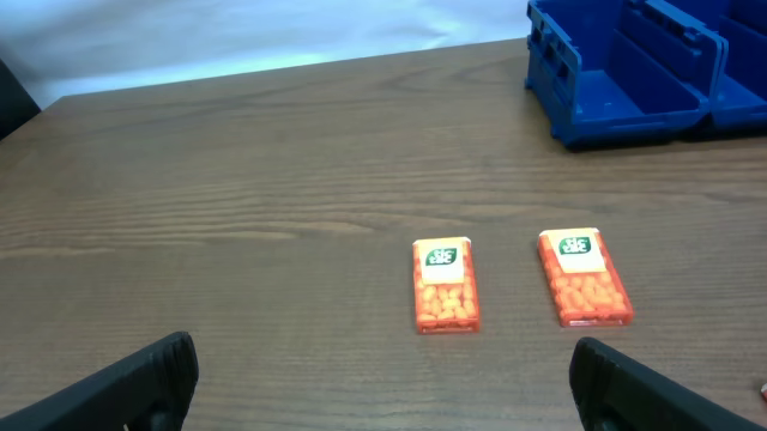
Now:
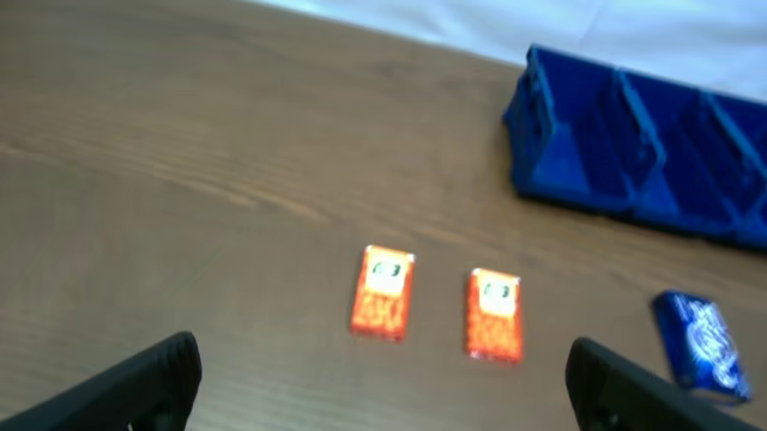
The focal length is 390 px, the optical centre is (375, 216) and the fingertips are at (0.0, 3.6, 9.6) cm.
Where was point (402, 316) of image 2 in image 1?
[472, 301]
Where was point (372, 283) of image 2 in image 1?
[428, 276]
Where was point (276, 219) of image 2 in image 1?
[317, 243]
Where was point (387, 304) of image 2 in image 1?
[453, 293]
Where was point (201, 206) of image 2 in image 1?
[243, 251]
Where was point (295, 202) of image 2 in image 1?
[332, 222]
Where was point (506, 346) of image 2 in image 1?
[609, 303]
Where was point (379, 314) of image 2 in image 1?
[446, 306]
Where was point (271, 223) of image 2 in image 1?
[313, 248]
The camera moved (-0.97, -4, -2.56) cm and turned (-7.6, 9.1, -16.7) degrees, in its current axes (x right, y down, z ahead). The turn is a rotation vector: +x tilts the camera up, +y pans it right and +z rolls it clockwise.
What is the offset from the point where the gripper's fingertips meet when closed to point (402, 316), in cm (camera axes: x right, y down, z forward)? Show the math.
In image 1: (472, 301)
Lens distortion: small
Corrected for the turn = (472, 301) rotated by (7.6, -9.1, 16.7) degrees = (388, 262)
Disparity in y = 262 - 316 = -54 px
Pixels from centre = 262 - 216 = 46 px
Depth = (focal length · move down - pixels from centre · move ahead) / disparity = (390 · (-4) - 46 · (-2.56)) / (-54) = (-1560 - (-117.76)) / (-54) = -1442.24 / (-54) = 26.7 cm
Right of the camera = (x - centre x) · depth / focal length = (402 - 375) · 26.7 / 390 = 1.8 cm
Down from the camera = (y - centre y) · depth / focal length = (316 - 216) · 26.7 / 390 = 6.8 cm
From the fingertips = (right, down, depth) - fingertips = (1.8, 6.8, 26.7) - (0.0, 3.6, 9.6) = (1.8, 3.2, 17.1) cm
Between the fingers? no
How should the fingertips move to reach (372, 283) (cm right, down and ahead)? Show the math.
In image 1: (428, 276)
Lens distortion: small
Corrected for the turn = (428, 276) rotated by (7.6, -9.1, 16.7) degrees = (355, 228)
Disparity in y = 228 - 283 = -55 px
Pixels from centre = 228 - 216 = 12 px
Depth = (focal length · move down - pixels from centre · move ahead) / disparity = (390 · (-4) - 12 · (-2.56)) / (-55) = (-1560 - (-30.72)) / (-55) = -1529.28 / (-55) = 27.8 cm
Right of the camera = (x - centre x) · depth / focal length = (372 - 375) · 27.8 / 390 = -0.2 cm
Down from the camera = (y - centre y) · depth / focal length = (283 - 216) · 27.8 / 390 = 4.8 cm
From the fingertips = (right, down, depth) - fingertips = (-0.2, 4.8, 27.8) - (0.0, 3.6, 9.6) = (-0.2, 1.2, 18.2) cm
Between the fingers? no
